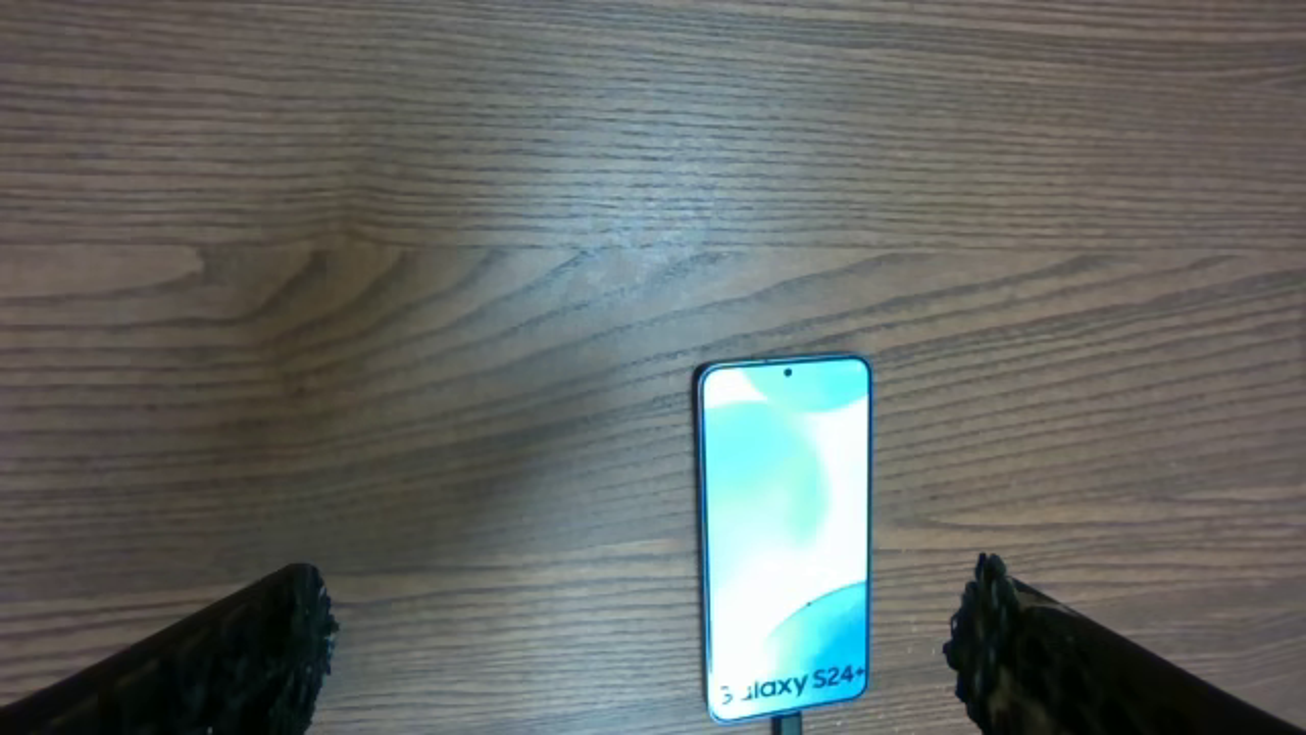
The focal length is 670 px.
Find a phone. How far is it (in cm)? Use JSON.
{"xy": [782, 409], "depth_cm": 27.1}
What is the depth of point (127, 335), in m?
0.227
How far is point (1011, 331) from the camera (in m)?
0.299
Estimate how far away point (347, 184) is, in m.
0.234
